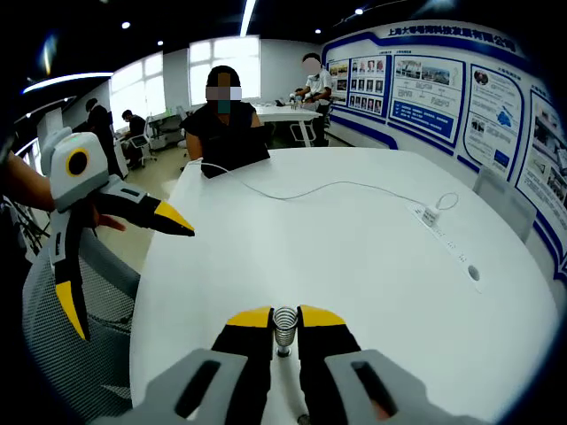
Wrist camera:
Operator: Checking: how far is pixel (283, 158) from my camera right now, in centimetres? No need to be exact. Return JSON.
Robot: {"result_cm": 61}
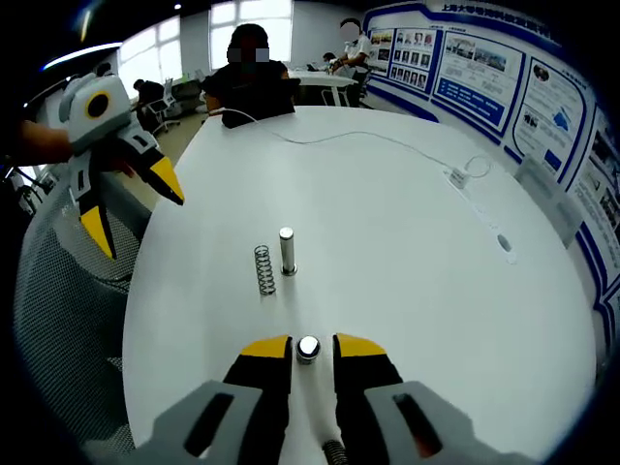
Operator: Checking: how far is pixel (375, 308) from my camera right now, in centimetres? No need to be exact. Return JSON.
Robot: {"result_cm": 19}
